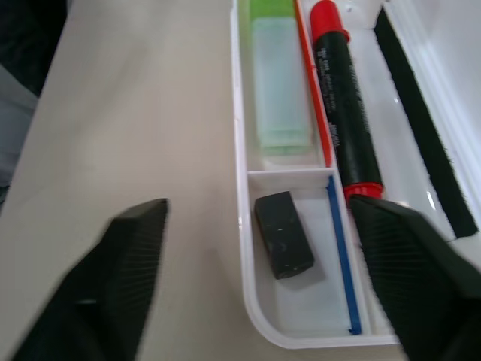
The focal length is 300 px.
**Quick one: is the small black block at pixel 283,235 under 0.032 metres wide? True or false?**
true

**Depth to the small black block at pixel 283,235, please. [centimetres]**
11.7 centimetres

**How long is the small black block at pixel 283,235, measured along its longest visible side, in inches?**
1.3 inches

